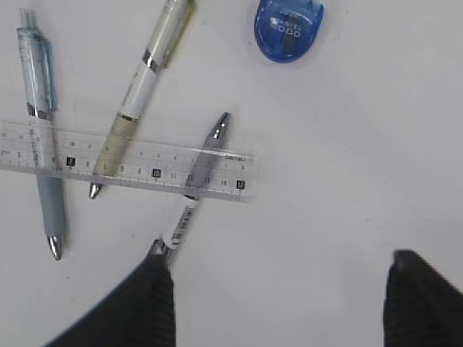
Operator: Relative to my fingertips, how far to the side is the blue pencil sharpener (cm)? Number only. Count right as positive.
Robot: 1.0
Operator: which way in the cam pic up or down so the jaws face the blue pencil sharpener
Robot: up
